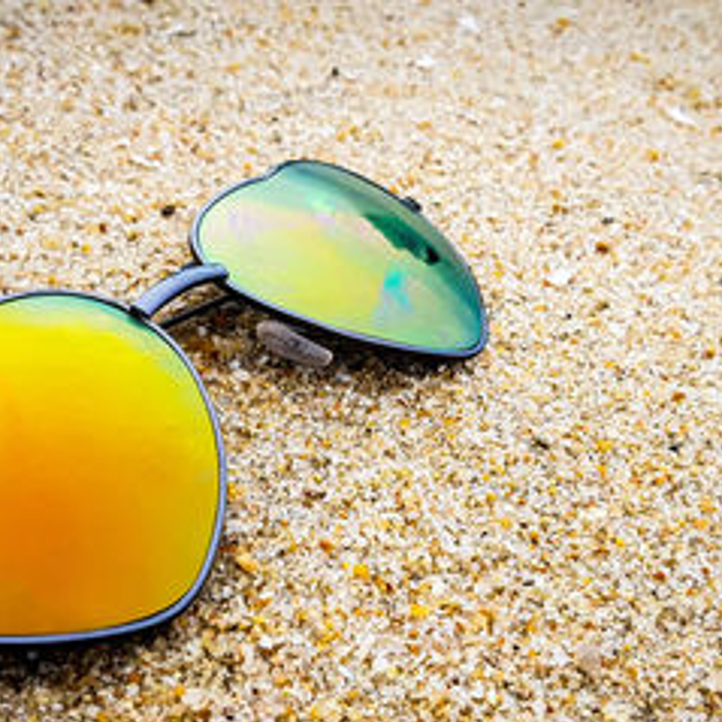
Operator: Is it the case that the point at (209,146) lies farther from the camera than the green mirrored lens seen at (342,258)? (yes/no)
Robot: yes
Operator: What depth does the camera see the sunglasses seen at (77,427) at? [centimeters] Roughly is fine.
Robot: 14 cm
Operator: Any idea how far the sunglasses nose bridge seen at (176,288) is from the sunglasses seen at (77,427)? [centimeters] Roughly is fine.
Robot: 3 cm
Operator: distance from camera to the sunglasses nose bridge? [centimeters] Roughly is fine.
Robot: 16 cm
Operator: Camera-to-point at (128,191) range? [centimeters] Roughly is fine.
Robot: 21 cm
